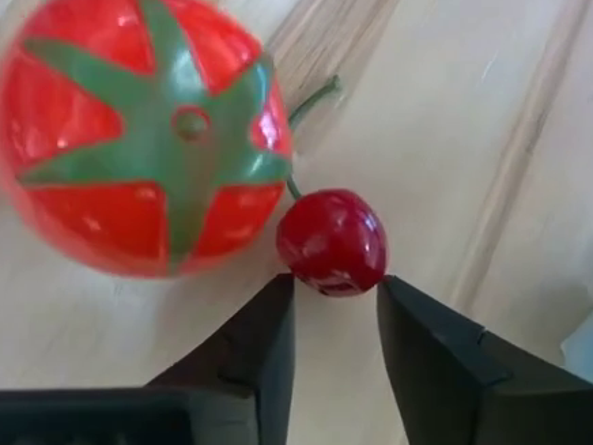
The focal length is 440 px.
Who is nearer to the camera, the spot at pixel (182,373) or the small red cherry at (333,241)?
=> The spot at pixel (182,373), by the look of it.
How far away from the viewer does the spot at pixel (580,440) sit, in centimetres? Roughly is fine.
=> The spot at pixel (580,440) sits about 4 centimetres away.
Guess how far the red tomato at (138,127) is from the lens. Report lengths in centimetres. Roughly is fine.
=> 8 centimetres, roughly.
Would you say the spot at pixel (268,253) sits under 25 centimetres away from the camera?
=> yep
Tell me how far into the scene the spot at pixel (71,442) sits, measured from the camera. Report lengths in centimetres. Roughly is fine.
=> Depth: 4 centimetres.
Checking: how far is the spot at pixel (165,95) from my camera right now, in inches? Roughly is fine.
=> Depth: 3 inches.
